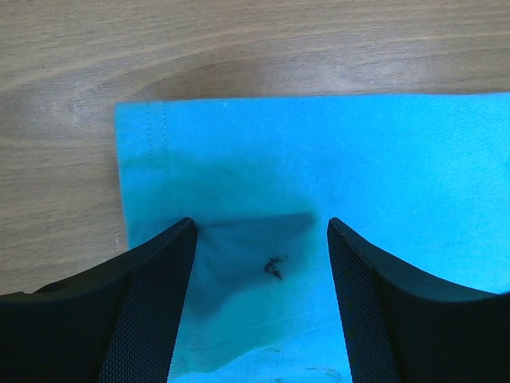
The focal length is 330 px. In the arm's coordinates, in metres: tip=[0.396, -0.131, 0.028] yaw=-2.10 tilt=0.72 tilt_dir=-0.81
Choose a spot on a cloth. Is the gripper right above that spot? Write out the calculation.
Cloth: at (434, 175)
Going straight down, the gripper lands at: (255, 220)
Error right in the picture ~ 0.095 m
Error up in the picture ~ 0.017 m
Picture right, in the arm's axes = (cos(yaw), sin(yaw)) = (cos(-2.10), sin(-2.10)) = (-0.505, -0.863)
Picture up, in the arm's axes = (-sin(yaw), cos(yaw)) = (0.863, -0.505)
Move = error right * picture right + error up * picture up = 0.095 * (-0.505, -0.863) + 0.017 * (0.863, -0.505) = (-0.033, -0.091) m
Target = tip + move = (0.396, -0.131) + (-0.033, -0.091) = (0.363, -0.222) m
Length of the move = sqrt((-0.033)**2 + (-0.091)**2) = 0.097 m
Lined up (within 0.02 m)? 0.097 >= 0.02, so no
